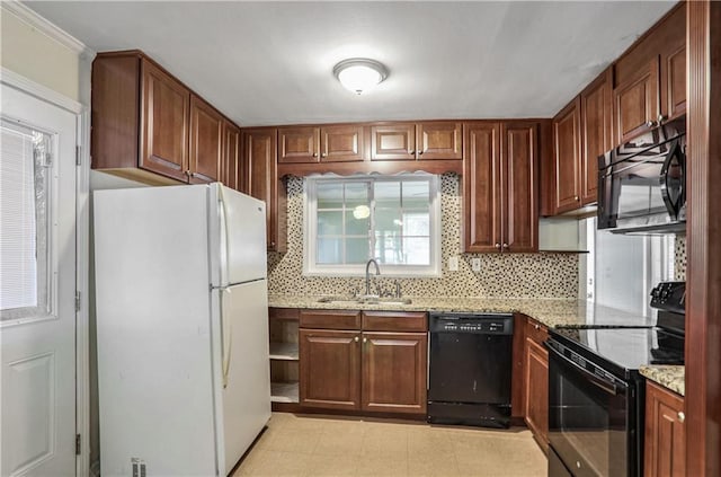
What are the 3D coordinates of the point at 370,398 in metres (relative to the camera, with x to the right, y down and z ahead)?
(0.07, 1.20, 2.87)

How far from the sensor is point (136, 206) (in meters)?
2.07

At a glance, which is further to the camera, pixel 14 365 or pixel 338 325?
pixel 338 325

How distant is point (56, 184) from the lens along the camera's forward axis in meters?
1.93

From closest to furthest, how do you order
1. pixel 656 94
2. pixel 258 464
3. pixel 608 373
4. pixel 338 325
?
pixel 608 373 < pixel 656 94 < pixel 258 464 < pixel 338 325

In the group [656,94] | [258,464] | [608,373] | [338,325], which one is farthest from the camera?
[338,325]

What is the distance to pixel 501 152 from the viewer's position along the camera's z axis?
122 inches

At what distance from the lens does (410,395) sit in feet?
9.29

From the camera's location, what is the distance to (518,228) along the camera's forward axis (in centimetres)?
309

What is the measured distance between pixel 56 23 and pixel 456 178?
9.36ft

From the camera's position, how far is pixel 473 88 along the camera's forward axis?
2518 mm

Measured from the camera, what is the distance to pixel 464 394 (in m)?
2.79

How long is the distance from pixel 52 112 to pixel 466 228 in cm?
277

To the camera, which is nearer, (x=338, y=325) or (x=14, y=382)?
(x=14, y=382)

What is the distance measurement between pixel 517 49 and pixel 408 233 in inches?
72.1

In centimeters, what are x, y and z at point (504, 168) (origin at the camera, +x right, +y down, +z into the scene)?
(116, -57, 310)

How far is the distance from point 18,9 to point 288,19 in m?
1.17

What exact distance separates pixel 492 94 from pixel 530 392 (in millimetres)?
2055

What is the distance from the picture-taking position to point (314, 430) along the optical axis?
9.03 feet

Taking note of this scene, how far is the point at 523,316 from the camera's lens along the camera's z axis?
275 cm

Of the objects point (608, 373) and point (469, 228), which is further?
point (469, 228)

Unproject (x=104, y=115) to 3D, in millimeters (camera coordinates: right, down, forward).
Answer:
(-1417, -679, 2119)

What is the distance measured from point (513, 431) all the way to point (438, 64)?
8.29 feet
